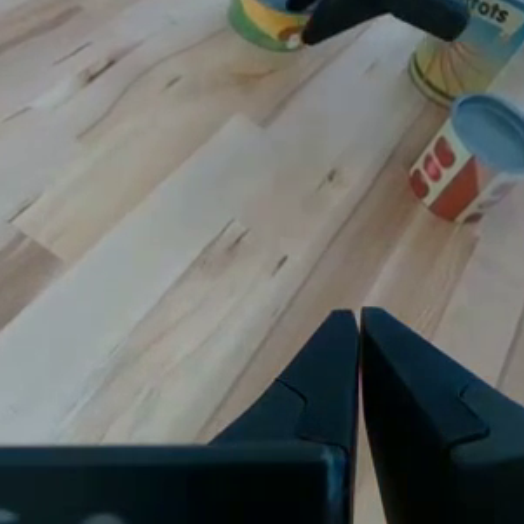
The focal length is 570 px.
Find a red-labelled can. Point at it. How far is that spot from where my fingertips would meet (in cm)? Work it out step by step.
Where the fingertips would meet: pixel (357, 334), depth ≈ 11.0 cm
Red-labelled can: pixel (483, 152), depth ≈ 33.2 cm
Forward = object depth - fingertip depth = 33.2 - 11.0 = 22.2 cm
Right of the fingertips ≈ 9.4 cm
Down from the fingertips ≈ -6.8 cm
Total distance = √(forward² + right² + down²) = √(22.2² + 9.4² + (-6.8)²) = 25.0 cm
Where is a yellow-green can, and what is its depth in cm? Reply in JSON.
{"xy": [267, 23], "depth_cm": 39.2}
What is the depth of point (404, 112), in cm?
41.5
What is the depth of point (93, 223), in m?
0.290
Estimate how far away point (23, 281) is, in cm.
26.4
